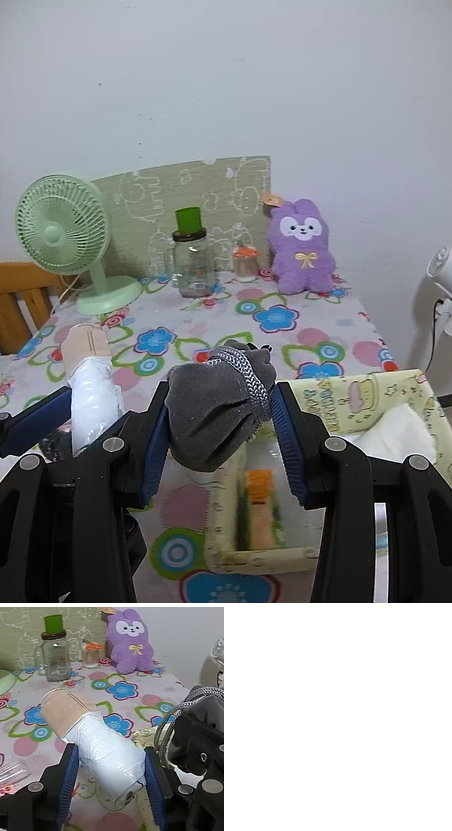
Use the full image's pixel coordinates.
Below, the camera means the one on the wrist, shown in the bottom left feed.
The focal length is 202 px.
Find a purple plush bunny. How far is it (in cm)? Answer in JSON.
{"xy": [132, 643], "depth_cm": 58.3}
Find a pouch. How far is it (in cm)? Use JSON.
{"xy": [208, 708], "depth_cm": 11.6}
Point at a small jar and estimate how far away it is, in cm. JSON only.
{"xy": [90, 656], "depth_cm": 62.1}
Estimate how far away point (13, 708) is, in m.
0.462
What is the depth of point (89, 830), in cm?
22.5
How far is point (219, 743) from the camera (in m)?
0.085
